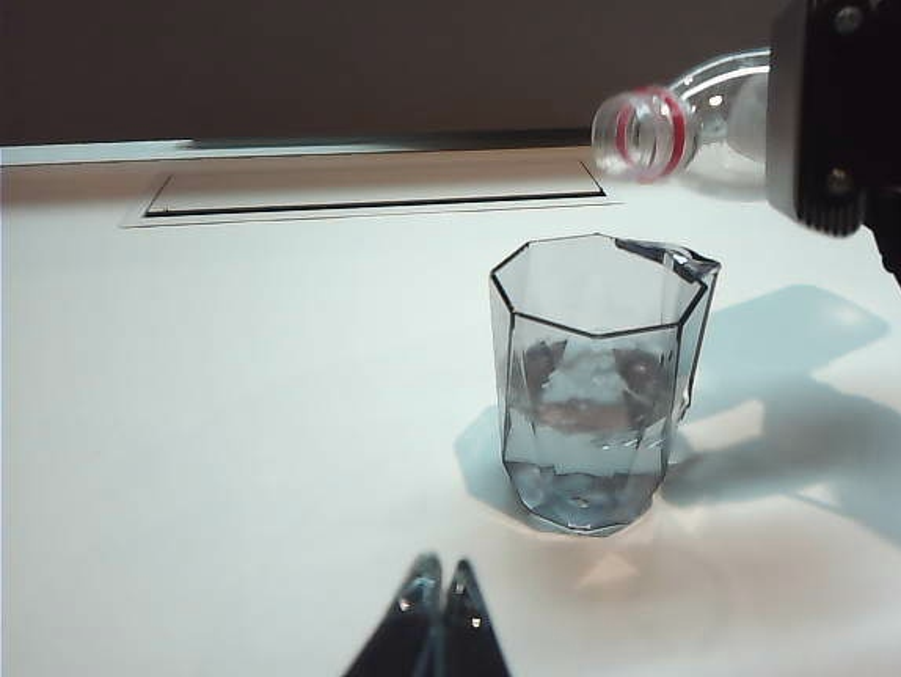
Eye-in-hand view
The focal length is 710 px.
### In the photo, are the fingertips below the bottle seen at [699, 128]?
Yes.

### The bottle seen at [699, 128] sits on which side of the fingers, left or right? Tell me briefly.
Aligning the TCP with the bottle seen at [699, 128] requires a shift to the right.

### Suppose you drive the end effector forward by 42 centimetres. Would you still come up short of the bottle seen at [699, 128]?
no

